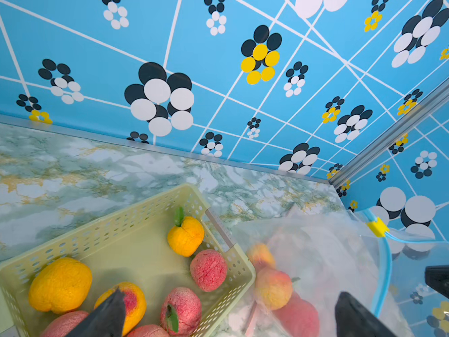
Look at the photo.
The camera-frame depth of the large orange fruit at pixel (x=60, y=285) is 0.292 metres.
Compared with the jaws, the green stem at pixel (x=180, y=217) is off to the left.
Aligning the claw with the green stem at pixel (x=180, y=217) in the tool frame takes 0.088 metres left and 0.171 metres down.
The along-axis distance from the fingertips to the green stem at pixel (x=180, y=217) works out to 0.291 metres.
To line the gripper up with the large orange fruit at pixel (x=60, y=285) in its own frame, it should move 0.214 metres left and 0.161 metres down.
